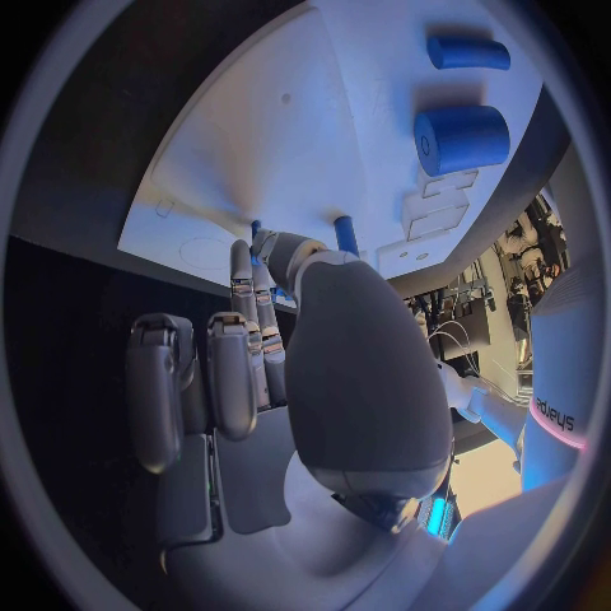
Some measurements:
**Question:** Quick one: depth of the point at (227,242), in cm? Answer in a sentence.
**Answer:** The point at (227,242) has a depth from the camera of 15.8 cm.

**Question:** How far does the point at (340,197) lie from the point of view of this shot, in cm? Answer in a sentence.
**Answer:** The picture puts the point at (340,197) at a depth of 13.1 cm.

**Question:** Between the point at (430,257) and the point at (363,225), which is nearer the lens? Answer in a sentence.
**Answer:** In the depth comparison of the point at (363,225) and the point at (430,257), the closer one is the point at (363,225).

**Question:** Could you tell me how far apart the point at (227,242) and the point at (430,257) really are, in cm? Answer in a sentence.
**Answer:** The point at (430,257) lies at a distance from the point at (227,242) of about 33.2 cm.

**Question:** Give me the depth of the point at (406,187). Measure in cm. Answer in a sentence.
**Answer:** Along the camera's viewing axis, the point at (406,187) is 12.2 cm out.

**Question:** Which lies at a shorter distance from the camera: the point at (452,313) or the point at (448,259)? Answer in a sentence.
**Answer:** Of the point at (452,313) and the point at (448,259), the camera is closer to the point at (448,259).

